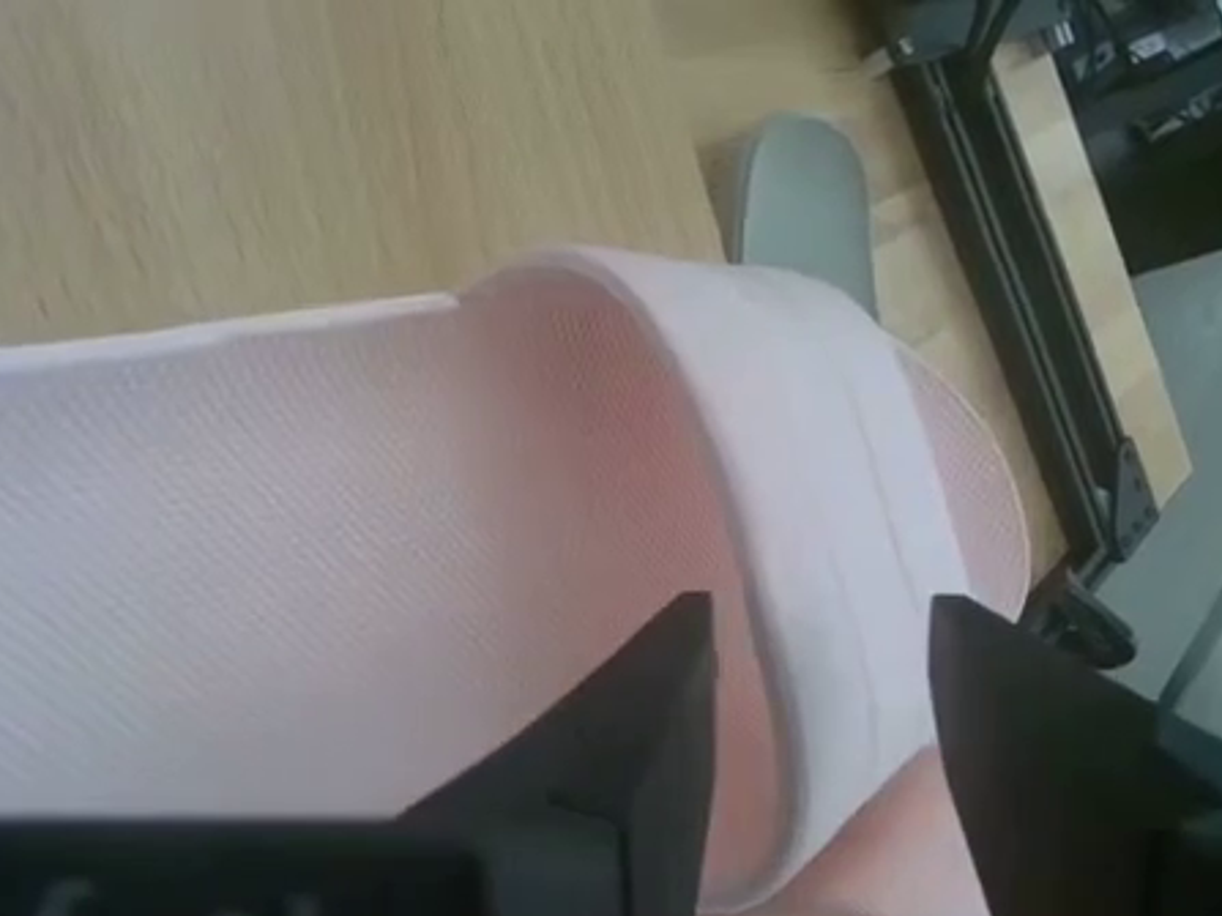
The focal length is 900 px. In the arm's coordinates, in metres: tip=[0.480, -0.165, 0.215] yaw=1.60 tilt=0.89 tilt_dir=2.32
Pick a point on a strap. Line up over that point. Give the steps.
Strap: pixel (750, 548)
Where the gripper would land: (782, 636)
Error right in the image ≈ -0.004 m
Error up in the image ≈ 0.011 m
Image right, in the arm's axes = (cos(yaw), sin(yaw)) = (cos(1.60), sin(1.60)) = (-0.029, 1.000)
Image up, in the arm's axes = (-sin(yaw), cos(yaw)) = (-1.000, -0.029)
Move = error right × image right + error up × image up = -0.004 × (-0.029, 1.000) + 0.011 × (-1.000, -0.029) = (-0.011, -0.004) m
Goal = tip + move = (0.480, -0.165) + (-0.011, -0.004) = (0.469, -0.169) m
Distance to move = √((-0.011)² + (-0.004)²) = 0.012 m
Lined up before moving (within 0.02 m)? 0.012 < 0.02, so yes
